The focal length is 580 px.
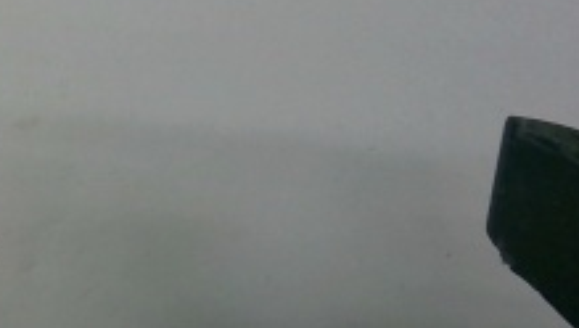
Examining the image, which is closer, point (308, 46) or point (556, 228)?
point (556, 228)

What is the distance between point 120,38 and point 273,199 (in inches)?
2.55

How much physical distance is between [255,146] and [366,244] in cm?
3.5

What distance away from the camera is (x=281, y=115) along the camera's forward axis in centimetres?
15.0

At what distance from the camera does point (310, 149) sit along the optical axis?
14.6 cm

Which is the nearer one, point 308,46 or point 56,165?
point 56,165

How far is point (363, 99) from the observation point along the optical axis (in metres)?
0.15

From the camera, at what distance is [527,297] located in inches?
5.31

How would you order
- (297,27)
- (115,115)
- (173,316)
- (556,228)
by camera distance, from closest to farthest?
(556,228)
(173,316)
(115,115)
(297,27)

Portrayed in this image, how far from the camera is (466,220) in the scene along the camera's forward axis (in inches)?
5.59

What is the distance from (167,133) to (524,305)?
0.286 ft

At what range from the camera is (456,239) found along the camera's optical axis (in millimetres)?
139

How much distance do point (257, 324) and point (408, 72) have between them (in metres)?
0.08

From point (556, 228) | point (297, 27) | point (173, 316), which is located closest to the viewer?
point (556, 228)

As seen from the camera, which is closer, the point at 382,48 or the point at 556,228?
the point at 556,228

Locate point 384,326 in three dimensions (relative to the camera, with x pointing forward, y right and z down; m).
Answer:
(0.128, 0.019, 0.033)

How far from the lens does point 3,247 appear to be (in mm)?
125

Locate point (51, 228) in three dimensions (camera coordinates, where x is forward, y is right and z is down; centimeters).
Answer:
(12.8, -5.5, 1.5)

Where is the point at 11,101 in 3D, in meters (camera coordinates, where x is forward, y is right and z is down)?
(0.143, -0.074, -0.016)

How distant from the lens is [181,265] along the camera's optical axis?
12.8cm

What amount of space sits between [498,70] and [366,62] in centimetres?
3.5

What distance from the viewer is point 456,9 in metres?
0.17

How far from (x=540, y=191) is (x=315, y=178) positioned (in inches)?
2.38
